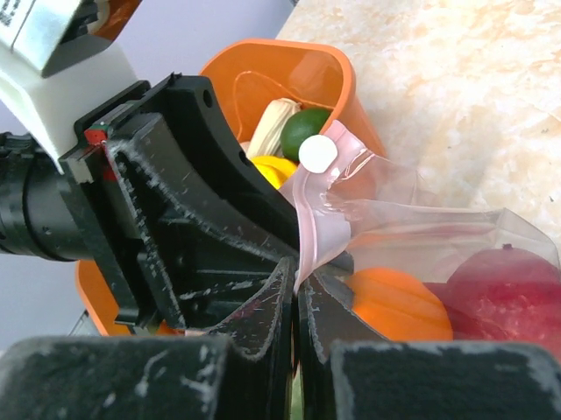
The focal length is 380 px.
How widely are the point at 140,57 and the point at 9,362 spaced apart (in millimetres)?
745

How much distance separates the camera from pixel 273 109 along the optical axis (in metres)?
0.548

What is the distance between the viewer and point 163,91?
16.1 centimetres

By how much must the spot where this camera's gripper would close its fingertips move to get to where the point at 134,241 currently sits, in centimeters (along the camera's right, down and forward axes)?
(-6.3, -0.9, 0.2)

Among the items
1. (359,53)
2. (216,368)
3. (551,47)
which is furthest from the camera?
(359,53)

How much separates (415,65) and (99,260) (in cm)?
52.7

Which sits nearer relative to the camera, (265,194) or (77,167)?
(77,167)

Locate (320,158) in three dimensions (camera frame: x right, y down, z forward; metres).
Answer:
(0.016, -0.020, 0.149)

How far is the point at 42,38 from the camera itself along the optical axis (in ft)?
0.373

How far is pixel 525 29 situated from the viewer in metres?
0.461

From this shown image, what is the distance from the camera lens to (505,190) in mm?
391

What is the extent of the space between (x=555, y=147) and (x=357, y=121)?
21.5cm

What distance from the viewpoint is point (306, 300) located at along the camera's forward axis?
9.9 cm

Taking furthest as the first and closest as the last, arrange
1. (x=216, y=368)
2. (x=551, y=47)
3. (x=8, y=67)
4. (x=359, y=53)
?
(x=359, y=53)
(x=551, y=47)
(x=8, y=67)
(x=216, y=368)

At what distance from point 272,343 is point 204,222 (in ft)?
0.247

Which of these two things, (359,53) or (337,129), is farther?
(359,53)

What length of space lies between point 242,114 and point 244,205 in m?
0.422

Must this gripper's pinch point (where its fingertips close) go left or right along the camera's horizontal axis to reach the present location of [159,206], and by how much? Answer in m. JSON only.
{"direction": "left", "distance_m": 0.050}

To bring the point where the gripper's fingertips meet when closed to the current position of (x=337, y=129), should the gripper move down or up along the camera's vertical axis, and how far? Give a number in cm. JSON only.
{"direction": "up", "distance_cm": 5.4}

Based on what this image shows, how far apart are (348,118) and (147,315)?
265mm

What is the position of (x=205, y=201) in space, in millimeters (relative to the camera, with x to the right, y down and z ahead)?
(-28, -3, 146)

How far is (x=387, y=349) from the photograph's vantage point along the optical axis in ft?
0.107

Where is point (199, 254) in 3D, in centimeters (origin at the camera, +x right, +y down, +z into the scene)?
(-3.2, 1.8, 15.5)

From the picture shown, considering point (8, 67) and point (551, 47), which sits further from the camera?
point (551, 47)

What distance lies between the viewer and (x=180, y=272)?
158 mm

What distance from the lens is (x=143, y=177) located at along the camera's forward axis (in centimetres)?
12.8

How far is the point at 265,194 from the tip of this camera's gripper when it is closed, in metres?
0.051
